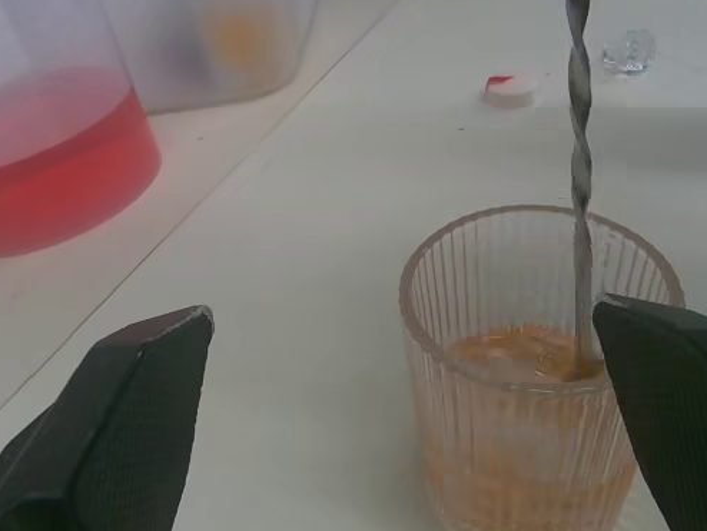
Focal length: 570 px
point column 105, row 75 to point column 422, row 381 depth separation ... 21.5 cm.
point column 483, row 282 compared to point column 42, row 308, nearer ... Point column 483, row 282.
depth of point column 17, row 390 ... 28.2 cm.
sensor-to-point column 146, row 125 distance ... 41.4 cm.
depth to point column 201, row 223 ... 36.9 cm.
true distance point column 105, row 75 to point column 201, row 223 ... 11.5 cm.
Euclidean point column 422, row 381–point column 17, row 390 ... 23.3 cm.
